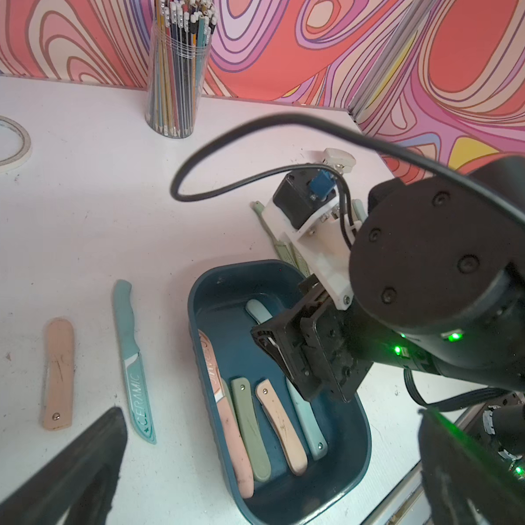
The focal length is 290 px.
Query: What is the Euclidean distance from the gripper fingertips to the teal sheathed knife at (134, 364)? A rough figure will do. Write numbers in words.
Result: twenty-seven centimetres
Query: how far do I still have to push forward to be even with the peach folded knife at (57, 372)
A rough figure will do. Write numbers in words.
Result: fourteen centimetres
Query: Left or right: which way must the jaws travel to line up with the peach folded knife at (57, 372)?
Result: left
